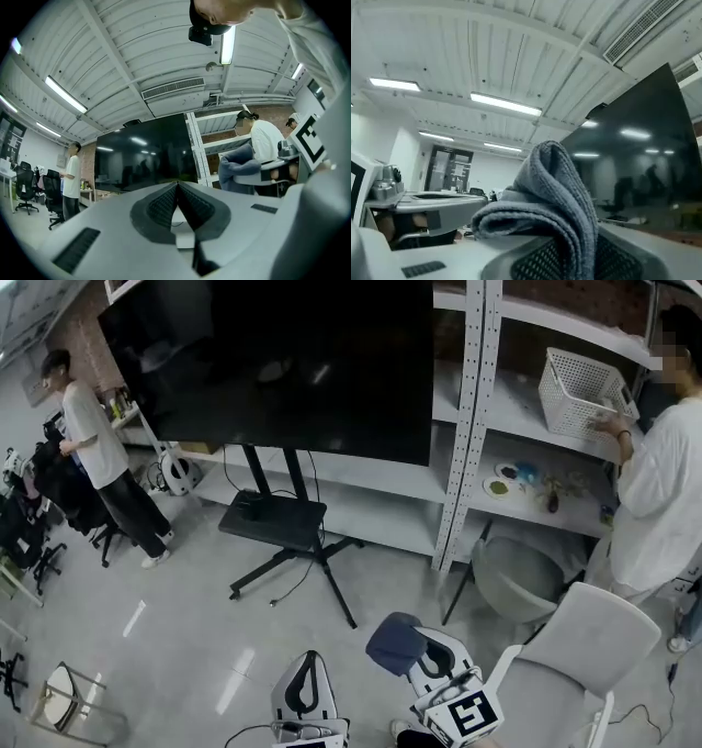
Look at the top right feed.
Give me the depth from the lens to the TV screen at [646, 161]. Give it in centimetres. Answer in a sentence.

The estimated depth of the TV screen at [646, 161] from the camera is 46.6 centimetres.

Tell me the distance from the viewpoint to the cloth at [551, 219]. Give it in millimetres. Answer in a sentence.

From the viewpoint of this photo, the cloth at [551, 219] is 72 millimetres away.

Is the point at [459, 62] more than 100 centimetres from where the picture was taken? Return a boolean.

true

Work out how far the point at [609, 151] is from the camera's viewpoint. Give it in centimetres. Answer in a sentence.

The depth of the point at [609, 151] is 72.4 centimetres.

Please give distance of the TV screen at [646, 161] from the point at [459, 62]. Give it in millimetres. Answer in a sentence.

Going straight from the TV screen at [646, 161] to the point at [459, 62] covers 2795 millimetres.

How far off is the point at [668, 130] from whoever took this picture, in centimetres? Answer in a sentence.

The range from the camera to the point at [668, 130] is 37.9 centimetres.

